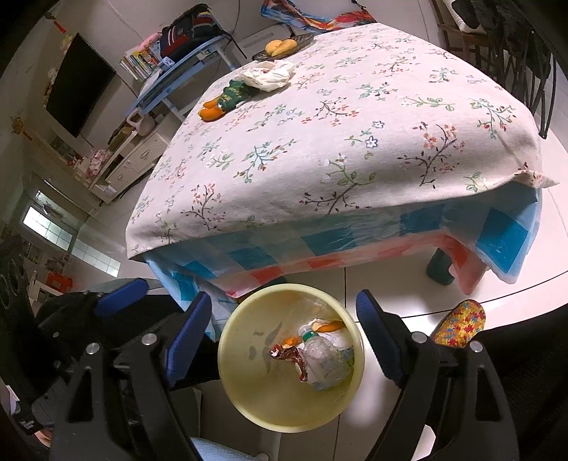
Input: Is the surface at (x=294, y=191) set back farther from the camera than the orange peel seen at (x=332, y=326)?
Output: Nope
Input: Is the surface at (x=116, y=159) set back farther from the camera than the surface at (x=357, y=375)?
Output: Yep
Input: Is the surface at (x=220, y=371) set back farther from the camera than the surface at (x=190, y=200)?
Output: Yep
